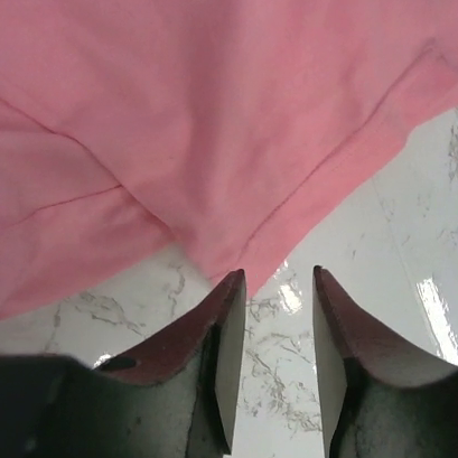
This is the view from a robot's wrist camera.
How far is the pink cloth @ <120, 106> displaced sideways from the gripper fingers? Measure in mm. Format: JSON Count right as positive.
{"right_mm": -64}
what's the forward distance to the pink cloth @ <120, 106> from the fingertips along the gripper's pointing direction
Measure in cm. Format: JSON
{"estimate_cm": 7}
